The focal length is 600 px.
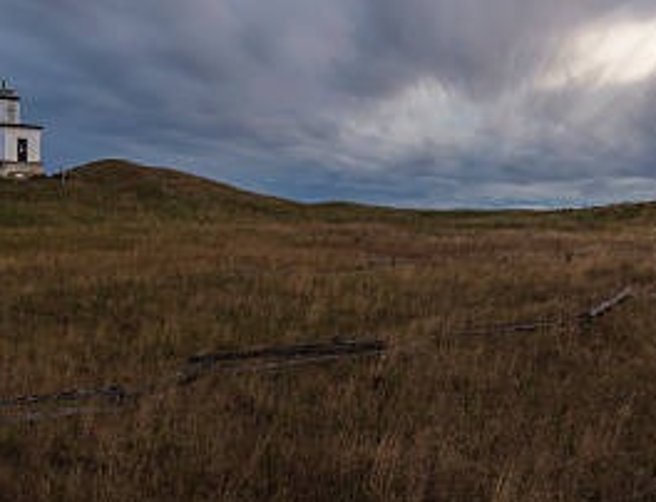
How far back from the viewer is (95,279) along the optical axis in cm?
1635

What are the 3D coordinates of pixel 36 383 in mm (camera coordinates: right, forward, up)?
(-3812, 8816, -1641)

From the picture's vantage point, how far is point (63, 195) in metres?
50.6

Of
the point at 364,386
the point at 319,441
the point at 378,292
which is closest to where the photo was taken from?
the point at 319,441

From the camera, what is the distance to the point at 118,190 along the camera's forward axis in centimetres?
5551

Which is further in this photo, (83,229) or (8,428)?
(83,229)

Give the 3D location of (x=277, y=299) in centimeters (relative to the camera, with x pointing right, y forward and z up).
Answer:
(-104, 1395, -94)

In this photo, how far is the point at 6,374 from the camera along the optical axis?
30.0 feet

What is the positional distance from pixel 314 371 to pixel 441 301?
5542mm

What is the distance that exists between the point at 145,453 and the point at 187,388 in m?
1.86

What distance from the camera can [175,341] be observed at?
10.8 metres

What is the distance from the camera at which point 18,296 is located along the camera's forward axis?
14.1m

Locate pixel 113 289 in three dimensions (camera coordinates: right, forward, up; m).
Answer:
(-4.92, 14.91, -0.72)

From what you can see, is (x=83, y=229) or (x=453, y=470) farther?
(x=83, y=229)

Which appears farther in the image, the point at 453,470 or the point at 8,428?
the point at 8,428

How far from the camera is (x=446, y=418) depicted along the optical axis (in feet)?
22.9

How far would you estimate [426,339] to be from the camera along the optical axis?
9.84 meters

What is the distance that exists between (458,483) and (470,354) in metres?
3.64

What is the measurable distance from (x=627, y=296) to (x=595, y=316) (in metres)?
2.16

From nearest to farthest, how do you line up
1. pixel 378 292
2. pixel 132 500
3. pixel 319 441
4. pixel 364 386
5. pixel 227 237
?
1. pixel 132 500
2. pixel 319 441
3. pixel 364 386
4. pixel 378 292
5. pixel 227 237

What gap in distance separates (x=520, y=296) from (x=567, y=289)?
149 centimetres

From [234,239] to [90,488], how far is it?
23973 mm

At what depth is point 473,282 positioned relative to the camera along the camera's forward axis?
15.7 m
